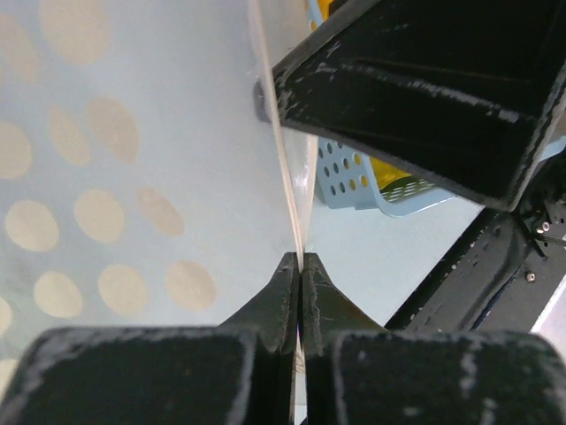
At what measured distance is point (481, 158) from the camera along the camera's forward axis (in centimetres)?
9.1

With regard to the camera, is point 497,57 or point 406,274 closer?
point 497,57

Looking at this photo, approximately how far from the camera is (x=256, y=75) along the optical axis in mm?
299

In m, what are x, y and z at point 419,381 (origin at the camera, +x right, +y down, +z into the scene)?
(0.011, 0.014, 0.031)

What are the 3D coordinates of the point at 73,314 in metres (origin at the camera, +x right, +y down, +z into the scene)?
(-0.127, 0.062, 0.239)

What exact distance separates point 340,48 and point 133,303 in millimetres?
215

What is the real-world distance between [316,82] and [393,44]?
0.078 feet

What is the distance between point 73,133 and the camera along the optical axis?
24.8 centimetres

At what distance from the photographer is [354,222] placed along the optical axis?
31.9cm

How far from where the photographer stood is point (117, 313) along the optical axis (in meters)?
0.248

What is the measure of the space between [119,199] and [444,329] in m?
0.290

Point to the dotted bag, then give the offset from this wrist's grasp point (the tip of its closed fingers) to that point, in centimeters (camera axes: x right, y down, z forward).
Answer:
(96, 204), offset (-12.6, -2.5, 10.0)

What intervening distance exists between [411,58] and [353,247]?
237 mm

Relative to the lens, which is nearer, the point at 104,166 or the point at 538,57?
the point at 538,57

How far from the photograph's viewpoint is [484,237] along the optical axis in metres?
0.364

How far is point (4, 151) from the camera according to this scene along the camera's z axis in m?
0.233

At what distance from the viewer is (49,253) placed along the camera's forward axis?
0.778 feet

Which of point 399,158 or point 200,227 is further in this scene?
point 200,227
